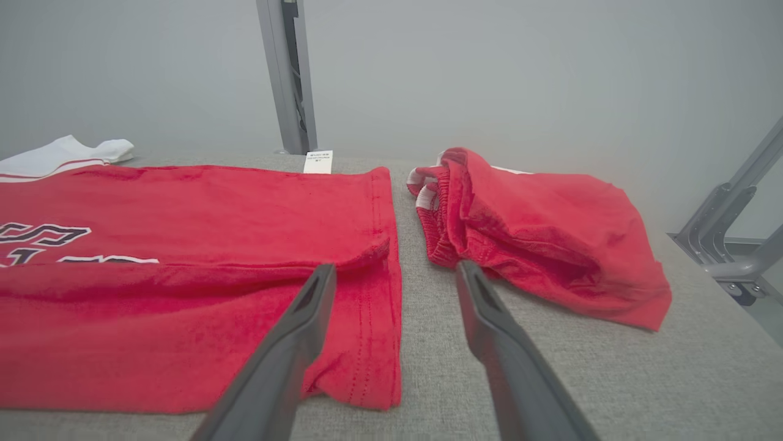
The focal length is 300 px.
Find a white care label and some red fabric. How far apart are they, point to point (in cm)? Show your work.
White care label: at (319, 161), depth ≈ 32.7 cm
Red fabric: at (547, 227), depth ≈ 17.2 cm
Difference in the image plane ≈ 18.0 cm
Depth difference = 32.7 − 17.2 = 15.5 cm
Total distance = √(difference in the image plane² + depth difference²) = √(18.0² + 15.5²) = 23.8 cm
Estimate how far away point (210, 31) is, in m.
0.48
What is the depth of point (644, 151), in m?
0.58
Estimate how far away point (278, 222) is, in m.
0.22
